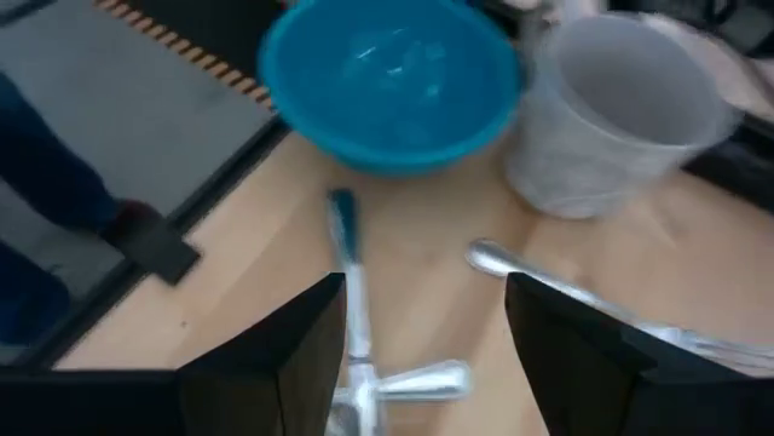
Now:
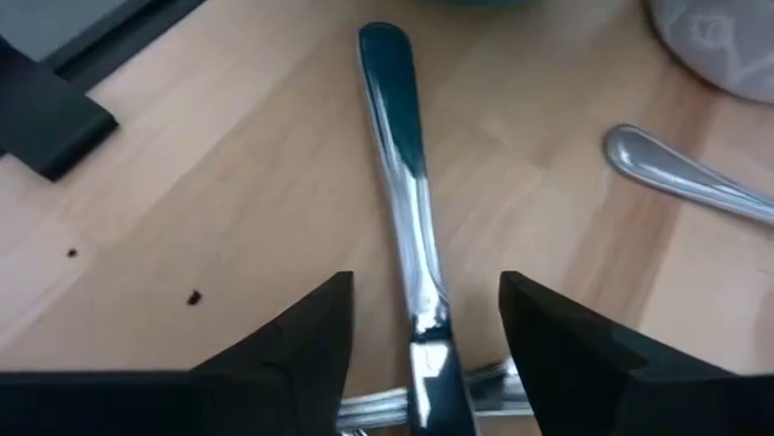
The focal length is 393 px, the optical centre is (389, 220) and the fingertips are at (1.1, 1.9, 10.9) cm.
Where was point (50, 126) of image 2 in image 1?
[170, 258]
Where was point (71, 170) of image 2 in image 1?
[180, 280]
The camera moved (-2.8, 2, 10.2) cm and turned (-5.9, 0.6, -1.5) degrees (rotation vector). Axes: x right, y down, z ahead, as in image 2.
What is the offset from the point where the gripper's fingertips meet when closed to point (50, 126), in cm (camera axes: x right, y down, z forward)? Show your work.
Match in image 1: (170, 258)
Lens distortion: small
Corrected for the turn = (170, 258) rotated by (5.9, -0.6, 1.5) degrees = (165, 212)
Parallax in x = 165 - 50 = 115 px
Pixels from centre = 165 - 389 = -224 px
Depth = (focal length · move right - pixels from centre · move ahead) / parallax = (393 · (-2.8) - (-224) · 10.2) / 115 = (-1100.4 - (-2284.8)) / 115 = 1184.4 / 115 = 10.3 cm
Right of the camera = (x - centre x) · depth / focal length = (50 - 389) · 10.3 / 393 = -8.9 cm
Down from the camera = (y - centre y) · depth / focal length = (126 - 220) · 10.3 / 393 = -2.5 cm
From the fingertips = (right, down, depth) - fingertips = (-8.9, -2.5, 10.3) - (1.1, 1.9, 10.9) = (-10.0, -4.4, -0.6) cm
Between the fingers? no
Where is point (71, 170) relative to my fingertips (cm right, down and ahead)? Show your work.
Match in image 1: (180, 280)
Lens distortion: small
Corrected for the turn = (180, 280) rotated by (5.9, -0.6, 1.5) degrees = (176, 234)
Parallax in x = 176 - 71 = 105 px
Pixels from centre = 176 - 389 = -213 px
Depth = (focal length · move right - pixels from centre · move ahead) / parallax = (393 · (-2.8) - (-213) · 10.2) / 105 = (-1100.4 - (-2172.6)) / 105 = 1072.2 / 105 = 10.2 cm
Right of the camera = (x - centre x) · depth / focal length = (71 - 389) · 10.2 / 393 = -8.3 cm
Down from the camera = (y - centre y) · depth / focal length = (170 - 220) · 10.2 / 393 = -1.3 cm
From the fingertips = (right, down, depth) - fingertips = (-8.3, -1.3, 10.2) - (1.1, 1.9, 10.9) = (-9.4, -3.2, -0.7) cm
Between the fingers? no
